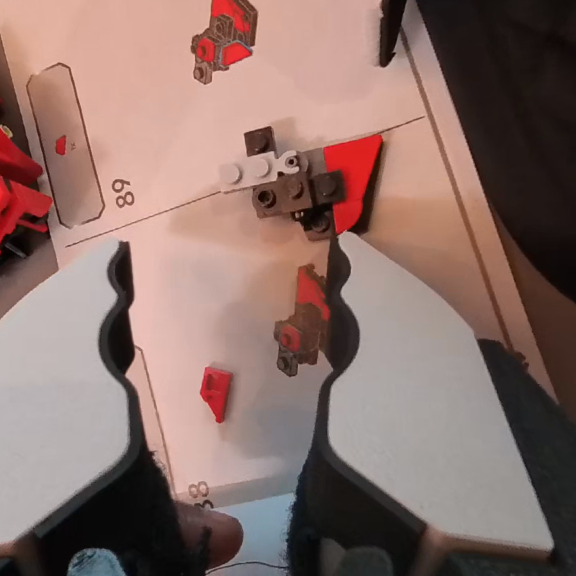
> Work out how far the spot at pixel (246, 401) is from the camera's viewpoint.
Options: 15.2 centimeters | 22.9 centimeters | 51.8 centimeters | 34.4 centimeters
15.2 centimeters
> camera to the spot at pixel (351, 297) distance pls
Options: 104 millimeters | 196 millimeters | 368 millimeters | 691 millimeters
104 millimeters
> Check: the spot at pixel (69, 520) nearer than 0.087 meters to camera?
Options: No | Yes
Yes
